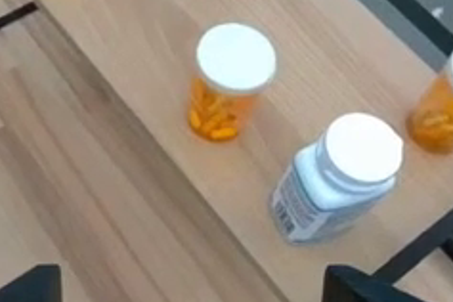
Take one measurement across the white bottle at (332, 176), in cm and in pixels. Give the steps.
True size ≈ 4.3 cm
Opposite edges: (308, 148), (364, 211)
Size in the image = √((364 - 308)² + (211 - 148)²) = 84 px
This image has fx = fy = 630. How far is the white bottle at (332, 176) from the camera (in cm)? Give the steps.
Distance = focal length · true size / size in the image = 630 · 4.3 / 84 = 32.2 cm
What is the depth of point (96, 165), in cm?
55.2
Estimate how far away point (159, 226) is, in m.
0.531
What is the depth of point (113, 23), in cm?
43.5
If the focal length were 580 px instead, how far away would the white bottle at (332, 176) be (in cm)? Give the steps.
Distance = focal length · true size / size in the image = 580 · 4.3 / 84 = 29.7 cm
